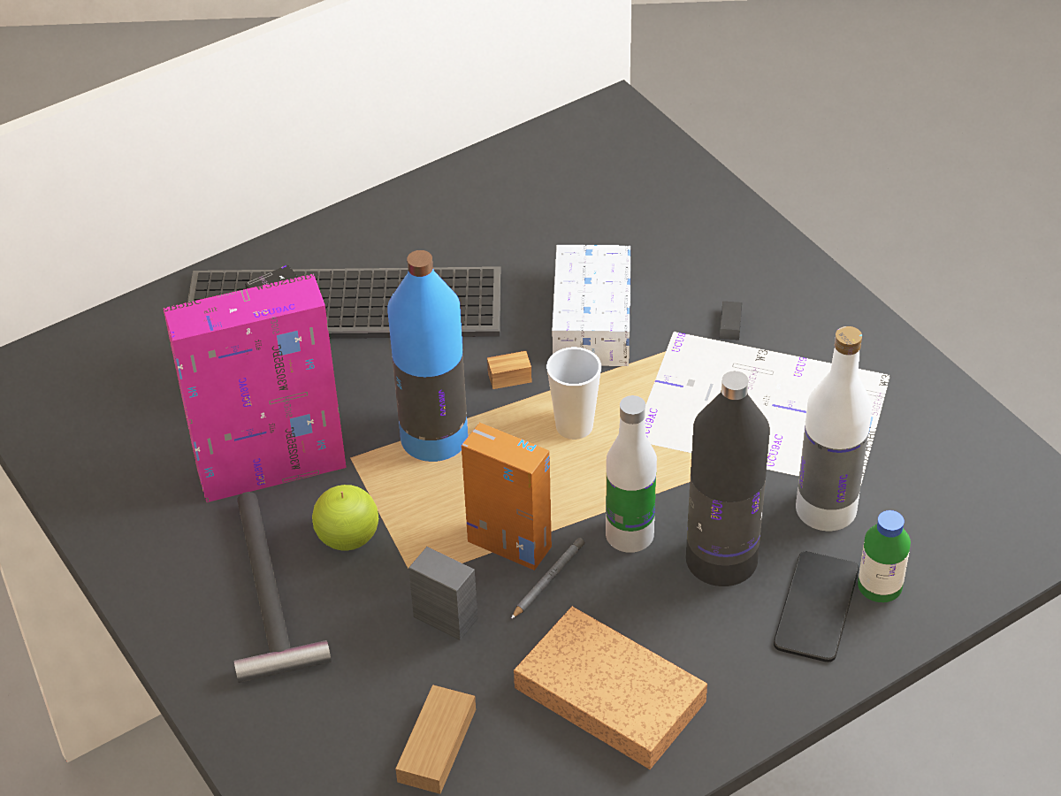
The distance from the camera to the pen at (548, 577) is 2.41 m.
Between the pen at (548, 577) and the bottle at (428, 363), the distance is 0.30 m.
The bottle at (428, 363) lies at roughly 2.43 m from the camera.
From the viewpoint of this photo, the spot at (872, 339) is 2.70 m away.
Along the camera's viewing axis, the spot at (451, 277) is 2.77 m out.
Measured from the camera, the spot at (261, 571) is 2.40 m away.
